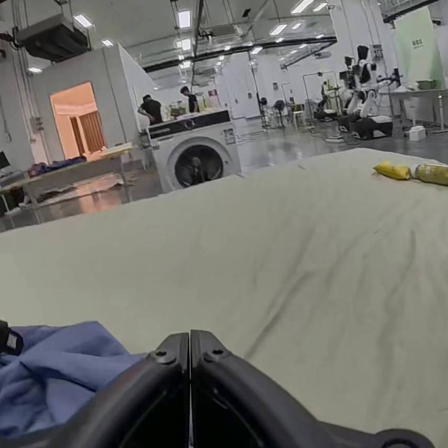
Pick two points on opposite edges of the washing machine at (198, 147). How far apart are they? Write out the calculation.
Physical span ~ 59.0 cm
Edges: (154, 159), (234, 138)
Span in the image = sqrt((234 - 154)**2 + (159 - 138)**2) = 83 px
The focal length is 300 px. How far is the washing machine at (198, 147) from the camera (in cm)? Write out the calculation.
Distance = focal length * physical span / span in the image = 300 * 59.0 / 83 = 213.3 cm
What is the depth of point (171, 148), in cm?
204.7
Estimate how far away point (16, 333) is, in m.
0.360
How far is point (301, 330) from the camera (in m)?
0.315
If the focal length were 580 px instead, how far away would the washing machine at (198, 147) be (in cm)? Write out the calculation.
Distance = focal length * physical span / span in the image = 580 * 59.0 / 83 = 412.3 cm
